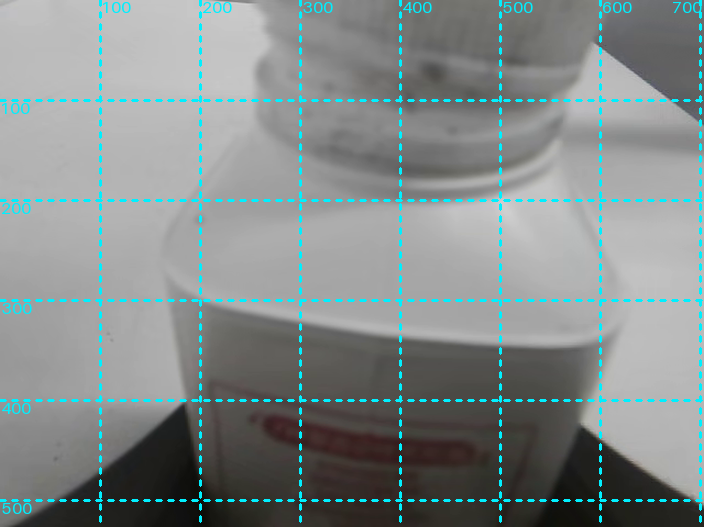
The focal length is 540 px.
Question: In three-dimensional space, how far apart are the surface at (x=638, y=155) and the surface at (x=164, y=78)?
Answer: 309 millimeters.

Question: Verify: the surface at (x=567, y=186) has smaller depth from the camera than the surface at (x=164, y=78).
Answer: Yep.

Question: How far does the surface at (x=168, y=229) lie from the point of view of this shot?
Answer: 218 millimeters.

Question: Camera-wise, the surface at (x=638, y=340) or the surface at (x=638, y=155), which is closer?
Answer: The surface at (x=638, y=340).

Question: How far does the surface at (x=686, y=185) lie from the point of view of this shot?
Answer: 291 millimeters.

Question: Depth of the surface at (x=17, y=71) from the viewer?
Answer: 361 millimeters.

